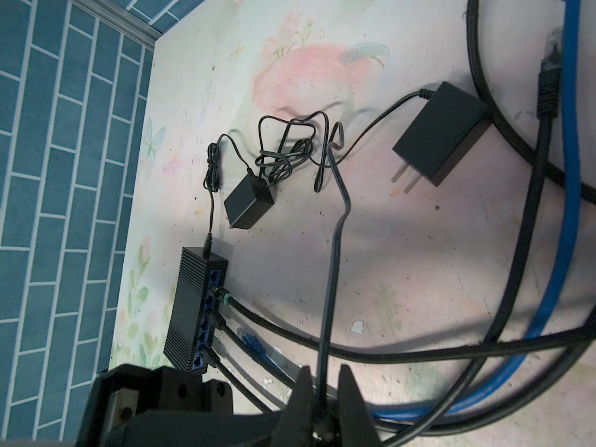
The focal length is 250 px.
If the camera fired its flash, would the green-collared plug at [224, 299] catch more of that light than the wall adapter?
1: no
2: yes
1: no
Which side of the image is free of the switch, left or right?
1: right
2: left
1: right
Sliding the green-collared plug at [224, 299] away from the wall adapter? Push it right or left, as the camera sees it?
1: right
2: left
2: left
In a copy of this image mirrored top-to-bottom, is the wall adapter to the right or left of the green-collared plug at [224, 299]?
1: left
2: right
2: right
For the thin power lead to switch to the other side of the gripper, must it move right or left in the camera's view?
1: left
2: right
2: right
